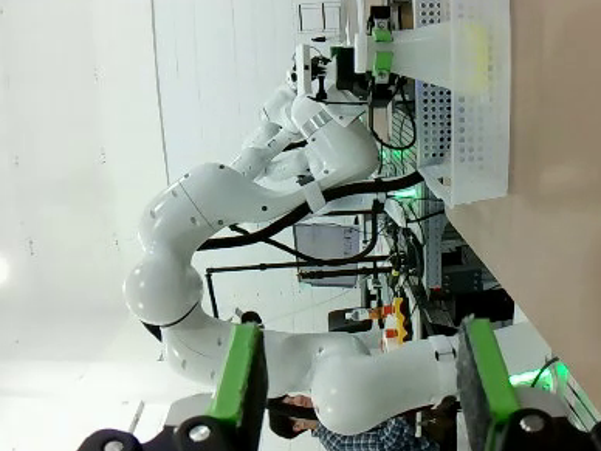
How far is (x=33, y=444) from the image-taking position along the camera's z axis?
319.5 cm

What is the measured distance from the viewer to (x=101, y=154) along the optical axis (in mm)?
4211

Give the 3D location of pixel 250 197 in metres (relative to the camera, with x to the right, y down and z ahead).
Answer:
(-0.079, -0.043, 0.871)

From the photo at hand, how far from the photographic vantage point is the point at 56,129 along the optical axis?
410.2 cm

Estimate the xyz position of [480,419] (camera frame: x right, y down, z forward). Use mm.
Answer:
(38, 42, 111)

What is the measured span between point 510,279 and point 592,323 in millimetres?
217

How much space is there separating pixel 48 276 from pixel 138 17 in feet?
7.35

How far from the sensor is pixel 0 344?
4.17 meters

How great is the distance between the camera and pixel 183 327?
862 millimetres

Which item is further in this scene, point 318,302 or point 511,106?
point 318,302

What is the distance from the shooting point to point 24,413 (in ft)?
11.36

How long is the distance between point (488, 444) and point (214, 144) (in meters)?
4.32

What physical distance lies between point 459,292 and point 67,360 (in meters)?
3.22

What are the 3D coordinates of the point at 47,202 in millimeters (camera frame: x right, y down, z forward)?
(-2066, -170, 4256)

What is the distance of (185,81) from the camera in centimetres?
413.4

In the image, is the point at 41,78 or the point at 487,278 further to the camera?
the point at 41,78

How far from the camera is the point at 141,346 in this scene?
4.19 meters

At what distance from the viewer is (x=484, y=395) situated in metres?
0.11

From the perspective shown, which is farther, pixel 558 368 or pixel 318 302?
pixel 318 302

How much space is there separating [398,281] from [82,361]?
9.411 ft

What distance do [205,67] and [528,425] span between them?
4.27m

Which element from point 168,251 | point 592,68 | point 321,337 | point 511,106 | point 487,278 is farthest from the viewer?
point 487,278

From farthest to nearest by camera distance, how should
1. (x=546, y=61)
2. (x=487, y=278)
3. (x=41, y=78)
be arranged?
(x=41, y=78)
(x=487, y=278)
(x=546, y=61)
